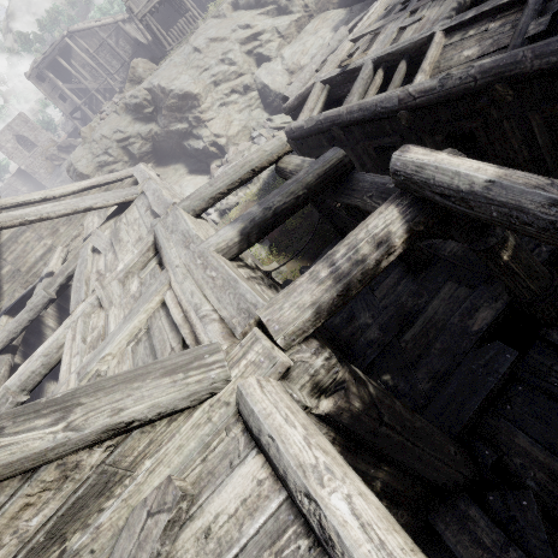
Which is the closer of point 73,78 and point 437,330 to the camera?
point 437,330

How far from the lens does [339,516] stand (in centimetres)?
220

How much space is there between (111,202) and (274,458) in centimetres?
988

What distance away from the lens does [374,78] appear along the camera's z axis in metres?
10.2

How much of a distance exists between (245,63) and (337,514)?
77.7 ft

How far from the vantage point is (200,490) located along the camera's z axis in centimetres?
291

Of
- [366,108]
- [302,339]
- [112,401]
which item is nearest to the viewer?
[112,401]

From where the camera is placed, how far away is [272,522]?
2513mm

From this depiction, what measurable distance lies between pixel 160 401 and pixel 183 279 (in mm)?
2124

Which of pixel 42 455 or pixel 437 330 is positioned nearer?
pixel 42 455

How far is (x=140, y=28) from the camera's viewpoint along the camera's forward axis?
3495 centimetres

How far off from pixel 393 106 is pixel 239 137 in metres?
14.2

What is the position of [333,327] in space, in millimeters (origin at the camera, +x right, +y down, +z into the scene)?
(998, 864, 7092)

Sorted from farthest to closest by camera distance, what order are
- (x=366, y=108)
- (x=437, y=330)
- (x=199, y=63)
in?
(x=199, y=63) → (x=366, y=108) → (x=437, y=330)

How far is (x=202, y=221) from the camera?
702 cm

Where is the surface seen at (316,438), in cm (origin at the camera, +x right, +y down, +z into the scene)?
(25, 104, 261)

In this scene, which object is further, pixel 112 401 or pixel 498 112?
pixel 498 112

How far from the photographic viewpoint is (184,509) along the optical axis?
2.68 metres

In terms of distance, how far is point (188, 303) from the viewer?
429 centimetres

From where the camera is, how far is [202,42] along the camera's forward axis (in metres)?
21.4

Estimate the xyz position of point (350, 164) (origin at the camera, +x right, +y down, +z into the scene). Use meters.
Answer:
(1.03, -1.66, 5.41)

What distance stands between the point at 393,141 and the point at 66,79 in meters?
48.2

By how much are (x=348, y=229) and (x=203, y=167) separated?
16391 mm
